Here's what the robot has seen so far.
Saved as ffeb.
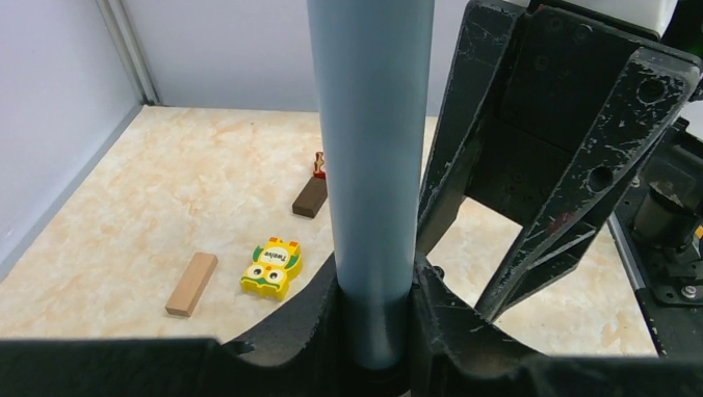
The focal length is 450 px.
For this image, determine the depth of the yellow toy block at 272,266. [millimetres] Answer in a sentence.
I'd estimate 496 millimetres.
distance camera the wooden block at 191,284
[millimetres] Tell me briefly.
About 491 millimetres from the camera.
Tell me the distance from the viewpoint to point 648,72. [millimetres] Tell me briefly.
Looks like 138 millimetres.
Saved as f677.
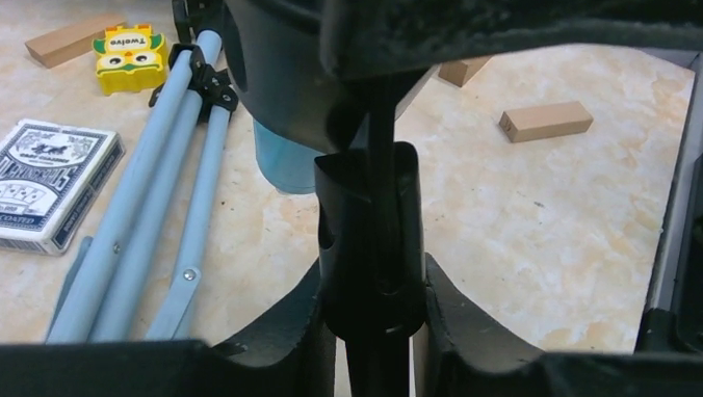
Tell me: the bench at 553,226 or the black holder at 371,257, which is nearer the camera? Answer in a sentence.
I'd say the black holder.
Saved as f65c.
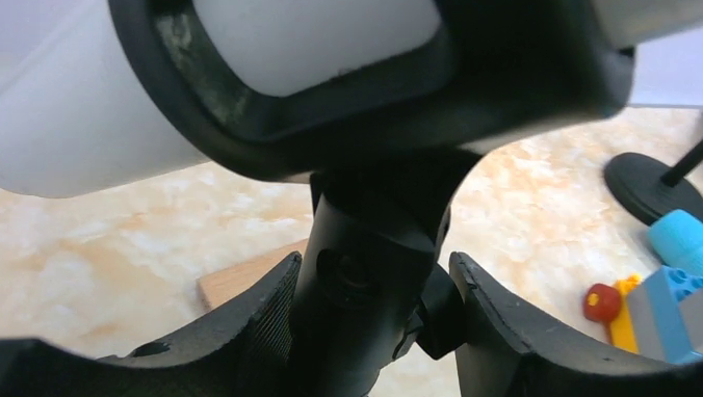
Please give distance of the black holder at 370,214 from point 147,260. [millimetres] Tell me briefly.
approx 231 millimetres
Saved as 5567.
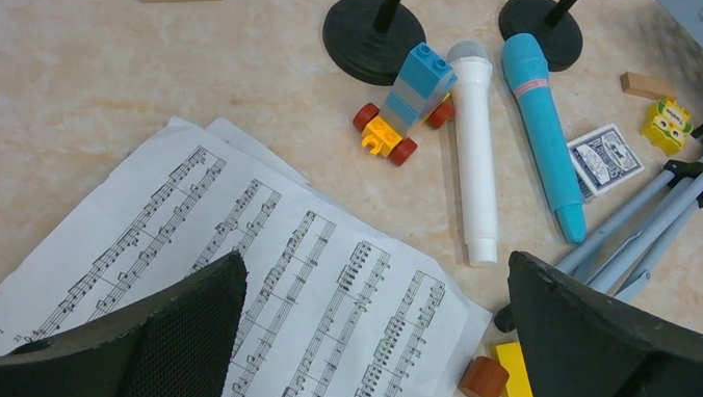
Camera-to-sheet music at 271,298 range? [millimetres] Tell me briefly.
Depth: 343 millimetres.
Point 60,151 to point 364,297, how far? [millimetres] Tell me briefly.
Approximately 264 millimetres.
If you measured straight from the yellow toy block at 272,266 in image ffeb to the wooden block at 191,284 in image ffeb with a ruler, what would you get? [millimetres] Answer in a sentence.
The distance is about 88 millimetres.
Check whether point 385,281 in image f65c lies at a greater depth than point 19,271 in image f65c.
no
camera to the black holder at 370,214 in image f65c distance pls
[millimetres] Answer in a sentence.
It's roughly 77 millimetres from the lens.
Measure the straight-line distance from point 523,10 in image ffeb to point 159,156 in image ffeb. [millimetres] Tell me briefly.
Approximately 624 millimetres.
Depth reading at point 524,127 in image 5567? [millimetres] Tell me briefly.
Roughly 486 millimetres from the viewpoint.
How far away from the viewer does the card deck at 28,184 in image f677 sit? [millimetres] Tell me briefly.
Around 277 millimetres.
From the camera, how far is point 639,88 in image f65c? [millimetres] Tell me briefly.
641 millimetres, roughly.
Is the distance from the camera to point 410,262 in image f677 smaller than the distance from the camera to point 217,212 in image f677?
yes
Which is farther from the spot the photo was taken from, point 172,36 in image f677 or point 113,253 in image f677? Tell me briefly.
Point 172,36 in image f677.
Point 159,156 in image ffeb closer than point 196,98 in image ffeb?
yes
